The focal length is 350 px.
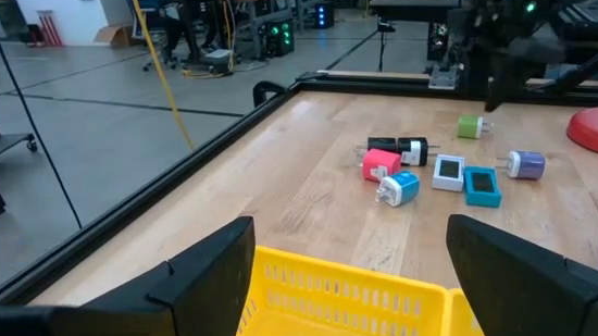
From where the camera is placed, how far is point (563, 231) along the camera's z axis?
333mm

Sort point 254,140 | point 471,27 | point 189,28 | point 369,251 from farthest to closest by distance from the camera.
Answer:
point 189,28 > point 254,140 > point 471,27 > point 369,251

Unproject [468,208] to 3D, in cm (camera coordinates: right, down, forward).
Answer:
(18.7, 4.4, 37.9)

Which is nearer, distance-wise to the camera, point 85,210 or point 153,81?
point 85,210

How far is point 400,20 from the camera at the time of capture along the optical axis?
113.5cm

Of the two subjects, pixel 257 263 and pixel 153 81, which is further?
pixel 153 81

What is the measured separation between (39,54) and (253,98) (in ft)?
20.886

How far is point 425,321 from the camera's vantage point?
0.744ft

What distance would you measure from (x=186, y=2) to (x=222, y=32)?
1.845 ft

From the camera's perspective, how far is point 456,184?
40.3 centimetres

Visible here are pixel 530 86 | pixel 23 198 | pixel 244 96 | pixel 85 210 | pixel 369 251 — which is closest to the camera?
pixel 369 251

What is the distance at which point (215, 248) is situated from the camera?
0.271ft

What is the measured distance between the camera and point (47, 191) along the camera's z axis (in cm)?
214.9

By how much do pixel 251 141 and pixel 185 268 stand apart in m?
0.512

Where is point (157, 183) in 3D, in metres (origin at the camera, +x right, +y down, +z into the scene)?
(-0.179, 0.019, 0.456)

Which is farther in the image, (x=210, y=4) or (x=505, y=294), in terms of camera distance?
(x=210, y=4)

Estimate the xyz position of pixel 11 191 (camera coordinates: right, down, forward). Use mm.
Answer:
(-1725, 143, 2190)

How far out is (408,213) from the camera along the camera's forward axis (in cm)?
38.2

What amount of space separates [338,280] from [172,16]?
4.888 m

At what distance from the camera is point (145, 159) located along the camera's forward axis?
240.9 cm

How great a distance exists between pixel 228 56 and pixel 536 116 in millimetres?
4014

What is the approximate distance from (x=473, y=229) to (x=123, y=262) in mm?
352

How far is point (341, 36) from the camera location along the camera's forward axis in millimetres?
5201
